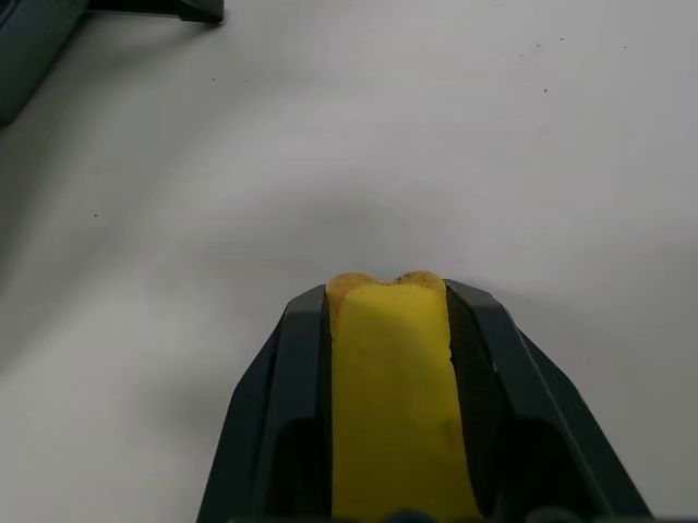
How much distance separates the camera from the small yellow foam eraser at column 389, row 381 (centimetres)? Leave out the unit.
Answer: 8.5
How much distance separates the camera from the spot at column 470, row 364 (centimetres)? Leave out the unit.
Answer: 7.7
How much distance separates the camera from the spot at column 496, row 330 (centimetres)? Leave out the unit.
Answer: 7.4
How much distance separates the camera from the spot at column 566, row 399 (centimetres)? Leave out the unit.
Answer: 6.4
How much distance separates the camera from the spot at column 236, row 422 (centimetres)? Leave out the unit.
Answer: 6.3
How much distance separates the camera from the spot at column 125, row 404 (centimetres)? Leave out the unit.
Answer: 11.1
